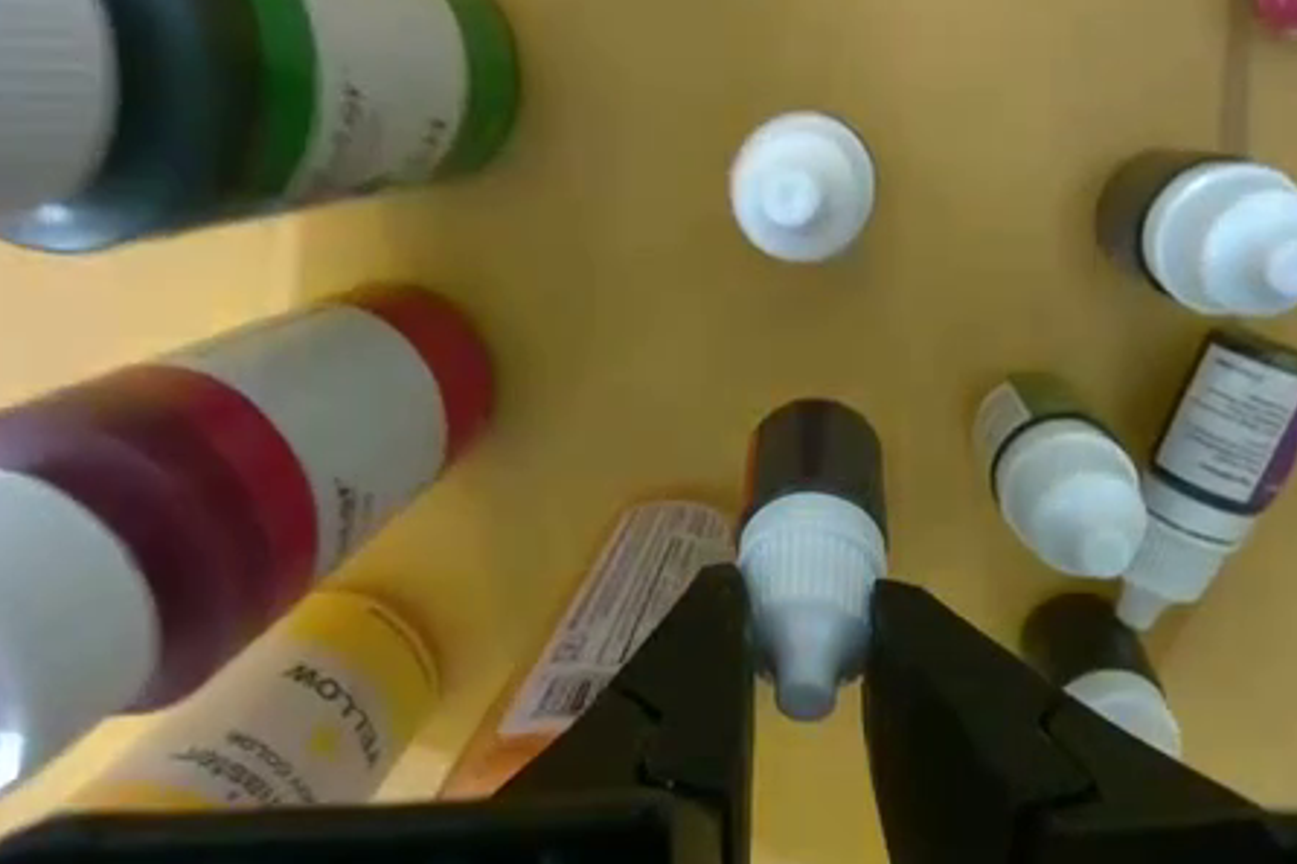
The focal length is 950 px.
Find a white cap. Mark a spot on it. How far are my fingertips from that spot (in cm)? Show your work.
Where the fingertips would meet: at (819, 616), depth ~ 11.0 cm
White cap: at (804, 181), depth ~ 10.4 cm
Forward = object depth - fingertip depth = 10.4 - 11.0 = -0.6 cm
Right of the fingertips ~ -0.2 cm
Down from the fingertips ~ -4.9 cm
Distance = sqrt(forward**2 + right**2 + down**2) = sqrt((-0.6)**2 + (-0.2)**2 + (-4.9)**2) = 4.9 cm
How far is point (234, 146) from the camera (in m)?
0.085
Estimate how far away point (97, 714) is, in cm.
8.8
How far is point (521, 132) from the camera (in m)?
0.151
